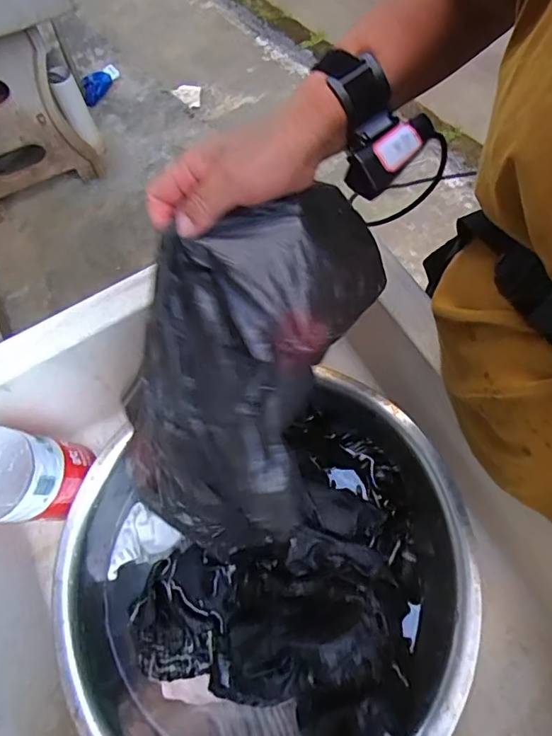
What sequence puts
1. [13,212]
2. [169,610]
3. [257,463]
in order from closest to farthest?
[257,463] → [169,610] → [13,212]

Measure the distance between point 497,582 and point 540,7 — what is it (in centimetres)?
56.9

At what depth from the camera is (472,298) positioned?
12.18 inches

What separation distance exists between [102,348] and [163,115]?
1.451m

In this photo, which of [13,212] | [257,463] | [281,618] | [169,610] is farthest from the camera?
[13,212]

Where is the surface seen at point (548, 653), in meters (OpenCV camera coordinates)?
(0.282, 0.286, 0.556)

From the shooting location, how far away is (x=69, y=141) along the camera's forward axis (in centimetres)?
145.7

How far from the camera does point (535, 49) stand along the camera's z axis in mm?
204

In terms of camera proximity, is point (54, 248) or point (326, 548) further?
point (54, 248)

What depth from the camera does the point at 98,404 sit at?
0.656 meters

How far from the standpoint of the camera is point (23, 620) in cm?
58.6

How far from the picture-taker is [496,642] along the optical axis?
579 mm

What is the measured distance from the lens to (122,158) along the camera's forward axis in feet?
5.259

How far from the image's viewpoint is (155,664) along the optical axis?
56.9 centimetres

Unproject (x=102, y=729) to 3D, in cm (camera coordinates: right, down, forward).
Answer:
(-15.5, 31.8, 51.5)

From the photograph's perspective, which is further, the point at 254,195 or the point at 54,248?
the point at 54,248

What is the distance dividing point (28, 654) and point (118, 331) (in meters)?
0.338

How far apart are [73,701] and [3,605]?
0.119 meters

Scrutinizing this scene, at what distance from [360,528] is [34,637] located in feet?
1.197

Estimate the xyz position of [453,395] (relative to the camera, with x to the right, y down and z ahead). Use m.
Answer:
(0.134, 0.017, 0.380)

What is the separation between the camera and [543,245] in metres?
0.222

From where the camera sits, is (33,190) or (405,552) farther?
(33,190)

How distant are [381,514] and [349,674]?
153 millimetres
